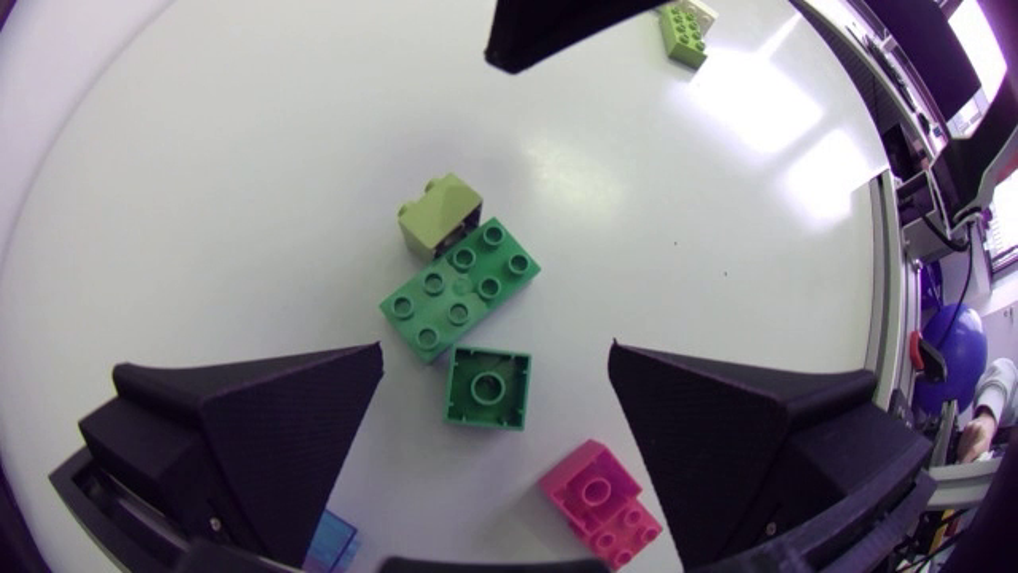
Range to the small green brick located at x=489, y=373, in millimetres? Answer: 134mm
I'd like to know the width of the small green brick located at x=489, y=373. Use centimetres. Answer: 3.2cm
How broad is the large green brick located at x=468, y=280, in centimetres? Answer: 3.0cm
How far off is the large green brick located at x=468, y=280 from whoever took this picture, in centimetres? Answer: 14.8cm
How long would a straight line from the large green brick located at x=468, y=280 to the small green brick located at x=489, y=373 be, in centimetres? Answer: 3.8cm
